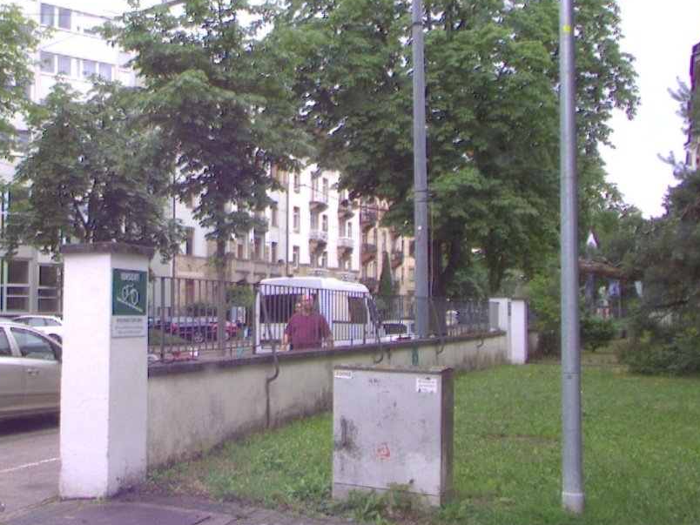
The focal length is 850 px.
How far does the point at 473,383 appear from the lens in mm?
16380

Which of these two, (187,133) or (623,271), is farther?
(623,271)

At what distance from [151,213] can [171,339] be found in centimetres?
3205

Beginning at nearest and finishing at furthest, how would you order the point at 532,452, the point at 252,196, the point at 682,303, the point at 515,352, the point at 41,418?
the point at 532,452, the point at 41,418, the point at 252,196, the point at 682,303, the point at 515,352

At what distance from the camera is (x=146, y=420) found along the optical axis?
21.8 feet

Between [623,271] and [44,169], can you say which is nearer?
[623,271]

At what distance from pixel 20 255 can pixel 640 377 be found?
3386cm

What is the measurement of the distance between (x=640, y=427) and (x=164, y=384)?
239 inches

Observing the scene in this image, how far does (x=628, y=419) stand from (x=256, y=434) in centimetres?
513

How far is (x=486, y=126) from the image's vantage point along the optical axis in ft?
96.0

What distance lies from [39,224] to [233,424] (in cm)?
3120

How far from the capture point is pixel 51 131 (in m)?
40.2

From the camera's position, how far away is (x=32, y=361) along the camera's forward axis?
35.2 feet

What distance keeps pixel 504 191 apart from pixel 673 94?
9067 mm

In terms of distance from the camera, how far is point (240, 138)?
54.1 feet

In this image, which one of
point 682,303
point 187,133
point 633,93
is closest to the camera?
point 187,133

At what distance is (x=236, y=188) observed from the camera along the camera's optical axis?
1779 cm

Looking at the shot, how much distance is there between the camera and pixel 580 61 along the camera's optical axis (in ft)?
19.4

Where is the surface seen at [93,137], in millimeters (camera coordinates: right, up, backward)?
(-12371, 5815, -39932)

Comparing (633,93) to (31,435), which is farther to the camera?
(633,93)

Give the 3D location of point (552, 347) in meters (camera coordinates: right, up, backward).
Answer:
(5.81, -2.45, -26.99)

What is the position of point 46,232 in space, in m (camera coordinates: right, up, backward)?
(-15.04, 1.44, -40.57)

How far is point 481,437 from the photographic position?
9.22 m
